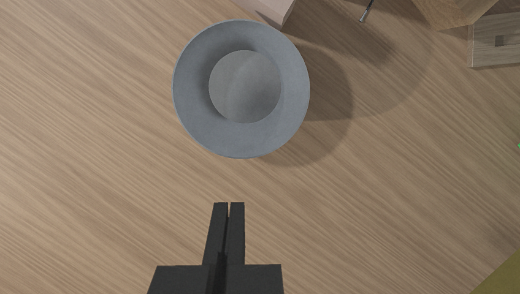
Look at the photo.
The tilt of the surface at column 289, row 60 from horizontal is 68°.
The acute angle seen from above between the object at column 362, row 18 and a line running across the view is 61°.
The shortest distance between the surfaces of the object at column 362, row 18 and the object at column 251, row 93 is 9cm.
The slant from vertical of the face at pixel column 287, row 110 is 24°.
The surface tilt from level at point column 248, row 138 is 66°.
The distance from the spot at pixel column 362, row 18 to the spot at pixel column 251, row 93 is 14cm.
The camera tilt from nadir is 14°.
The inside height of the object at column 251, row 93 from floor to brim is 6cm.
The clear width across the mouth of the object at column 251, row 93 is 13cm.
